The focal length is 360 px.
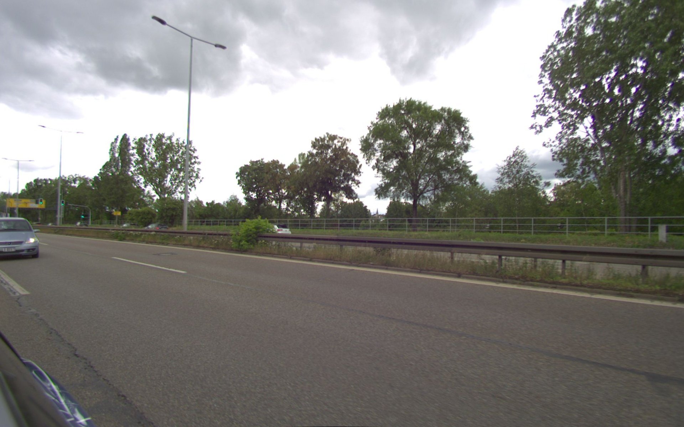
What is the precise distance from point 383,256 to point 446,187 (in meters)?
26.2

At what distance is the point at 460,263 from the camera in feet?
29.9

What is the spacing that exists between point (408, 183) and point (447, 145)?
504 cm

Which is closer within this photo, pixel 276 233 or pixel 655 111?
pixel 276 233

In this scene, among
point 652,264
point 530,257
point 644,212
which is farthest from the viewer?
point 644,212

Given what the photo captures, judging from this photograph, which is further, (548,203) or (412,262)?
(548,203)

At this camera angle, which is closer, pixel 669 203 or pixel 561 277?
pixel 561 277

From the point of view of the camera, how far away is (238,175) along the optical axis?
55100 mm

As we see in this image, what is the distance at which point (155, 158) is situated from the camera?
7693 centimetres

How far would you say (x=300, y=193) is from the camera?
4725 centimetres

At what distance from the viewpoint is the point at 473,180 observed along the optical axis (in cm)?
3442

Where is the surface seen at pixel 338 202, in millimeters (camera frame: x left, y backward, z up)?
(-212, -47522, 1261)

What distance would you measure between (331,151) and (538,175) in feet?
70.3

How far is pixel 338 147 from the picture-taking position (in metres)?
41.7

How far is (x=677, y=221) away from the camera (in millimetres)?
27517

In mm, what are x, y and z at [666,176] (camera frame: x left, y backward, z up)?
(-23792, -25620, 2513)

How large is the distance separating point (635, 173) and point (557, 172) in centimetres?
523

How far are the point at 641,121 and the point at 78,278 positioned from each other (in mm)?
31302

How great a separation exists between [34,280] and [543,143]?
115 ft

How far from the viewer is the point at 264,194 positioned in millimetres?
53909

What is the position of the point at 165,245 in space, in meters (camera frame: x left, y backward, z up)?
(9.18, -19.04, -1.74)

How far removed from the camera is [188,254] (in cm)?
1427

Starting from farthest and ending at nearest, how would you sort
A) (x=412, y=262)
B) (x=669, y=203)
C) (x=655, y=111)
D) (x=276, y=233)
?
1. (x=669, y=203)
2. (x=655, y=111)
3. (x=276, y=233)
4. (x=412, y=262)
